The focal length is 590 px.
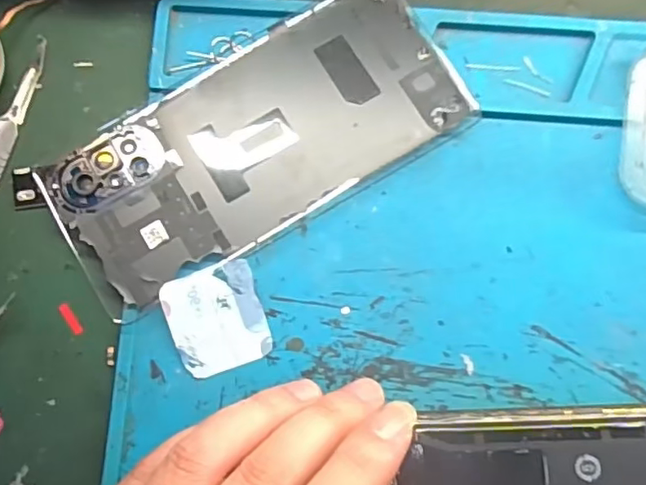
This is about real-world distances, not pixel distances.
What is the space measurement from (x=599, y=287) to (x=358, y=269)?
0.283 ft

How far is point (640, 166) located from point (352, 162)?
4.18 inches

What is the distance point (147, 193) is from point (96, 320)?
0.050 metres

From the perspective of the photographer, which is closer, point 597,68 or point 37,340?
point 37,340

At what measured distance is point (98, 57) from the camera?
0.230 metres

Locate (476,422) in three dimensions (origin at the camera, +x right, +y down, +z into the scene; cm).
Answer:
(5.1, 6.2, 20.9)

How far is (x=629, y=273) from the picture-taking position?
0.771 feet

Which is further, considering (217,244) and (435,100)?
(435,100)

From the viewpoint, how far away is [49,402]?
0.647 ft

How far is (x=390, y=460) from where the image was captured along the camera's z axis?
0.166 meters

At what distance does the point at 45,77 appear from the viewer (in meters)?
0.225

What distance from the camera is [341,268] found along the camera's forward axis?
8.73 inches

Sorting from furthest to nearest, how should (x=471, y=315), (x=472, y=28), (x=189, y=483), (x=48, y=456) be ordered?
(x=472, y=28)
(x=471, y=315)
(x=48, y=456)
(x=189, y=483)

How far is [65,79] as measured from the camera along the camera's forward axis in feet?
0.742

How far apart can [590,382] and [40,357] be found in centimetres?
19.6

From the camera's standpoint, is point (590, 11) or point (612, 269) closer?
point (612, 269)

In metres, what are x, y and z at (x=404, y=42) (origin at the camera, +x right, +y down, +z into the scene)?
(0.029, -0.075, 0.239)

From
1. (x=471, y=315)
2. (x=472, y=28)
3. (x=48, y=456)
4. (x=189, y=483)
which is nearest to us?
(x=189, y=483)

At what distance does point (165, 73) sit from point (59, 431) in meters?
0.140

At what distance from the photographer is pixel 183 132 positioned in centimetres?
21.9

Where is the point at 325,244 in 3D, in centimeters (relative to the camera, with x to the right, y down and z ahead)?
(0.0, 0.1, 22.3)

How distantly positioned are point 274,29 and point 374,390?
0.459 feet

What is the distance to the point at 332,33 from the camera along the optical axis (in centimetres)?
23.6
